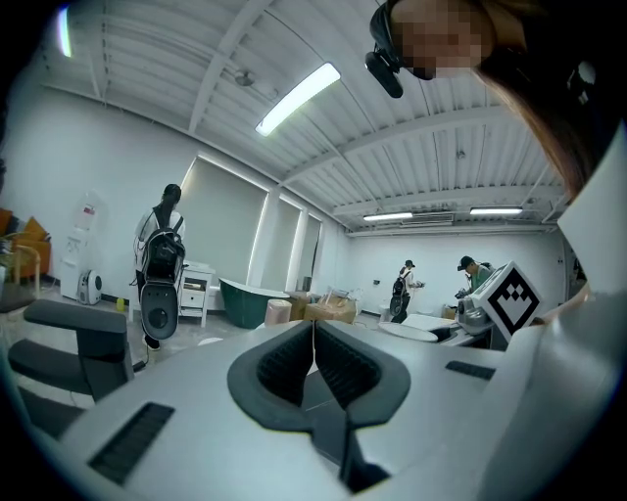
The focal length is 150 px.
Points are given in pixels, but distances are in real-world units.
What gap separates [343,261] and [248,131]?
15.400ft

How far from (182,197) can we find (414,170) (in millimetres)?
4181

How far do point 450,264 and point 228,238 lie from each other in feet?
18.195

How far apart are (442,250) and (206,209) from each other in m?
5.810

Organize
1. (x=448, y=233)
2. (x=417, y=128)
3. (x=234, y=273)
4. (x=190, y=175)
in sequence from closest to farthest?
(x=417, y=128) → (x=190, y=175) → (x=234, y=273) → (x=448, y=233)

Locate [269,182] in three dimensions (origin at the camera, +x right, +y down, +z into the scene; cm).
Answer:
(-101.9, -155.1, 321.2)

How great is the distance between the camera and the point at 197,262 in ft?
7.322

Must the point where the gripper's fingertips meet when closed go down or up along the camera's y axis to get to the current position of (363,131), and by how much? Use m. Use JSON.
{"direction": "up", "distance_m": 1.774}

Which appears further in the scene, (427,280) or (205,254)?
(427,280)

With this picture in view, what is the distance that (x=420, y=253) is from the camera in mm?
3840

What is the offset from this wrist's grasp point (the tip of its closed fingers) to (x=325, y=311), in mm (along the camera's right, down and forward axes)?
(201, 1037, 2332)

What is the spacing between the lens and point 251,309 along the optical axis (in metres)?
2.262

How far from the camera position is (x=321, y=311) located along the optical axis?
2491mm

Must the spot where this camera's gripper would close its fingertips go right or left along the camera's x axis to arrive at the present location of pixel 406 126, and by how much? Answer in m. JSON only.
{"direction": "right", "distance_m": 1.191}

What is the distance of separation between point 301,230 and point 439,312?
4500 millimetres

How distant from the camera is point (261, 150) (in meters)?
2.433

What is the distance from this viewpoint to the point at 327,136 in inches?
78.32

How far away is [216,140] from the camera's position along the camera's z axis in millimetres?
1991

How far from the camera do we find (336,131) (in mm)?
1871

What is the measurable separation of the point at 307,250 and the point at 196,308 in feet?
10.340

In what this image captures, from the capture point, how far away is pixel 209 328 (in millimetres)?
1792

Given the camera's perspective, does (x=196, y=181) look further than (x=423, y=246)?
No

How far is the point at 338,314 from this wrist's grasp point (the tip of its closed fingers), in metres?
2.561

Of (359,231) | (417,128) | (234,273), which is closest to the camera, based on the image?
(417,128)

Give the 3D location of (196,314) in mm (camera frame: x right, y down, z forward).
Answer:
(-1687, 951, 1704)

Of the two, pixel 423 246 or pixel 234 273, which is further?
pixel 423 246

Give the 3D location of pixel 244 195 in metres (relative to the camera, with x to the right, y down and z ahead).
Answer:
(-1.469, -1.143, 2.882)
